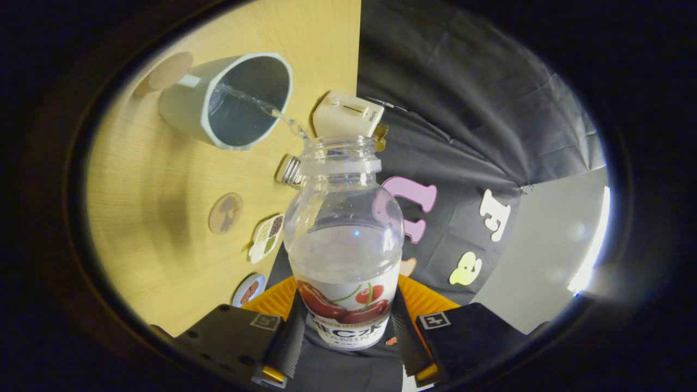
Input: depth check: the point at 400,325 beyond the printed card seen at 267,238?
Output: no
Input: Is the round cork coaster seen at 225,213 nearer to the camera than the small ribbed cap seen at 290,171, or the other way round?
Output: round cork coaster
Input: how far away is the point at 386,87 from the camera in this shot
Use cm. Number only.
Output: 75.3
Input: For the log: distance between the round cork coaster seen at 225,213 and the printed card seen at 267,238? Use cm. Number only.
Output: 22.4
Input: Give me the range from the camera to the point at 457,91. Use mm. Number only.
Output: 585
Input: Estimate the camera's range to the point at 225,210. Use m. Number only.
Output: 0.274
